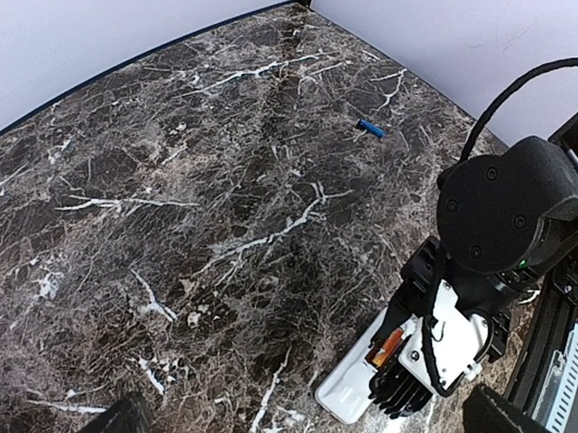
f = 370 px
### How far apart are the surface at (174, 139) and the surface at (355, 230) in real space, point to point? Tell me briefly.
About 26 cm apart.

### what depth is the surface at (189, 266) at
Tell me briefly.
I'd say 38 cm.

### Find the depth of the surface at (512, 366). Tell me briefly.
I'd estimate 38 cm.

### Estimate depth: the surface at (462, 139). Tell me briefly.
Roughly 60 cm.

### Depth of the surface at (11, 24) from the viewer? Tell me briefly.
Its depth is about 34 cm.

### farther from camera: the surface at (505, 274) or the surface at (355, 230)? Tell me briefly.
The surface at (355, 230) is deeper.

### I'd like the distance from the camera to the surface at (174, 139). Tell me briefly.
It's about 46 cm away.

